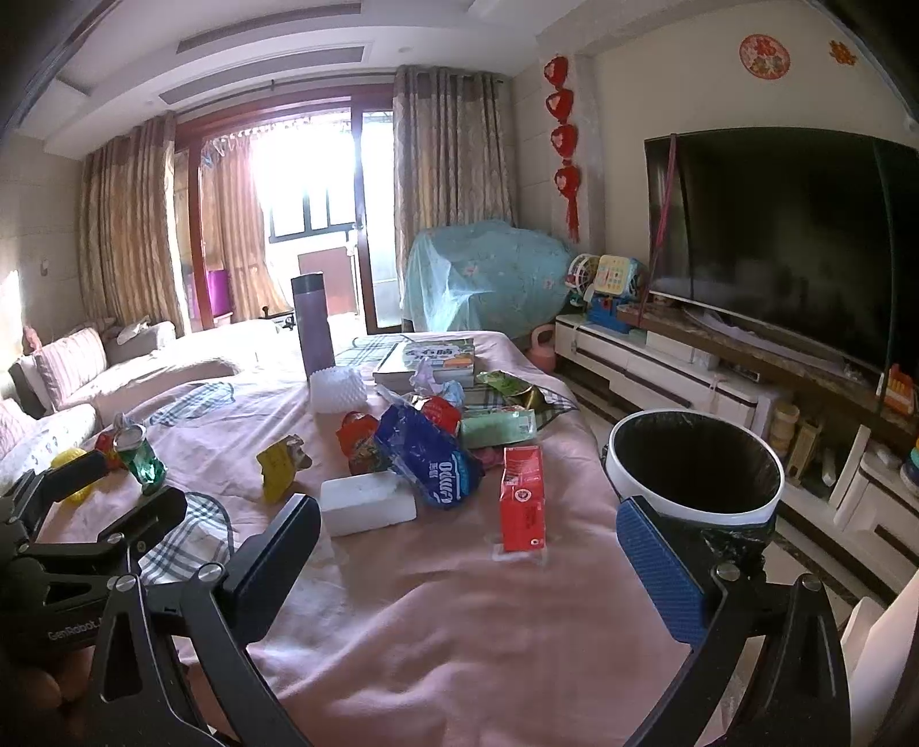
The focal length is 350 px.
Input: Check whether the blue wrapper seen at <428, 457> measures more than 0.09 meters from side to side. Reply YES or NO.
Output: NO
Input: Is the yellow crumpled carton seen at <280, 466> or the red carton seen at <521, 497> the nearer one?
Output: The red carton, it seems.
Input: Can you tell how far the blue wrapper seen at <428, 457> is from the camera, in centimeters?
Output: It's about 28 centimeters away.
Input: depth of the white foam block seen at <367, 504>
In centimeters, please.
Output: I'd estimate 27 centimeters.
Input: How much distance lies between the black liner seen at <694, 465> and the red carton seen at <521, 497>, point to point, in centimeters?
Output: Around 29 centimeters, point to point.
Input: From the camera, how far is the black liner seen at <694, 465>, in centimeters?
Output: That's 38 centimeters.
